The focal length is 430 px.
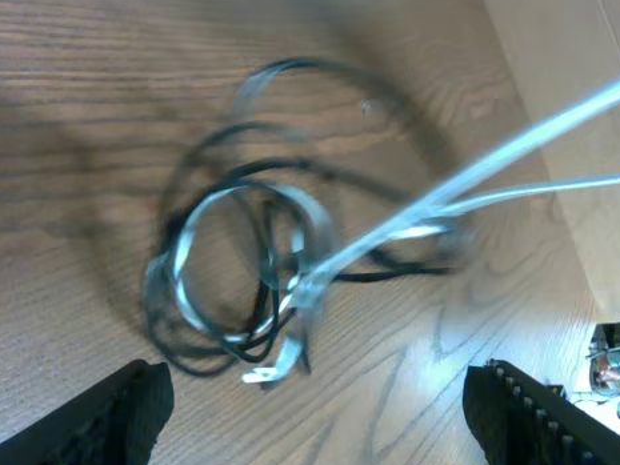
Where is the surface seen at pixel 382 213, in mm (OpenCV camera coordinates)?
(70, -18, 418)

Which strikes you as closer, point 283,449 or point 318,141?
point 283,449

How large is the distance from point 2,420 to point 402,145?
40.9 centimetres

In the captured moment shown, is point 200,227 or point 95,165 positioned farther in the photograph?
point 200,227

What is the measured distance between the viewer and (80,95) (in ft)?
0.807

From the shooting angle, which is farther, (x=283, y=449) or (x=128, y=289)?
(x=283, y=449)

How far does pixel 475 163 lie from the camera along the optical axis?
0.600 meters

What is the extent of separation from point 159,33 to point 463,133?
0.436 m

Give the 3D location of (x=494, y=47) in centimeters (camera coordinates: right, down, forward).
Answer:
(33.7, -33.9, 77.9)

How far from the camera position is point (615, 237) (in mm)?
791

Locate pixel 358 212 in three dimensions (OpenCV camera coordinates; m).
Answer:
(0.044, -0.018, 0.393)

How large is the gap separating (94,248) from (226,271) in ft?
0.268

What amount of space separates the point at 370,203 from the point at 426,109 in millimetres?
198

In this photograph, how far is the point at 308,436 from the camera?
0.298 meters

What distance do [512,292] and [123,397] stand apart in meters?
0.593

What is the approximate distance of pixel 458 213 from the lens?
20.73 inches

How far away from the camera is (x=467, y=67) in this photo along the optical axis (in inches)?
26.21

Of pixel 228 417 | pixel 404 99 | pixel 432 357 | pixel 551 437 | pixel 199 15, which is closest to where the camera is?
pixel 551 437

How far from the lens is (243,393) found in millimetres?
272

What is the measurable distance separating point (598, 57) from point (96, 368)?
87.5 cm

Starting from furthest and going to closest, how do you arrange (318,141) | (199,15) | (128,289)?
(318,141), (199,15), (128,289)

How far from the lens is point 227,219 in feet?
0.965

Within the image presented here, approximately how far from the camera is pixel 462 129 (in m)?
0.594
